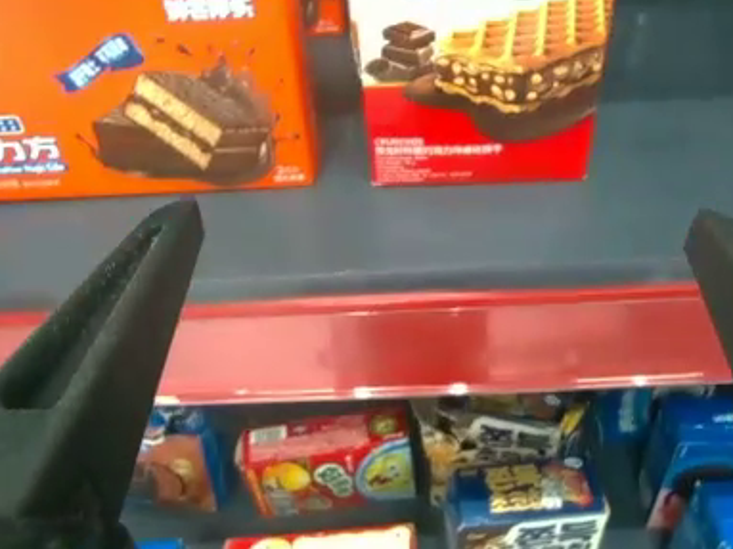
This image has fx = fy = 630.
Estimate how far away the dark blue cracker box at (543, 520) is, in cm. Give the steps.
Real size ≈ 11.2 cm
Endpoints: (446, 520), (605, 520)
Size in pixels = 605 - 446 = 159 px
Depth = focal length × real size / size in pixels = 630 × 11.2 / 159 = 44.4 cm
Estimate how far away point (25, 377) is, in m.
0.081
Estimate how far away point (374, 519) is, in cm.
60.2
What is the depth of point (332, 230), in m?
0.271
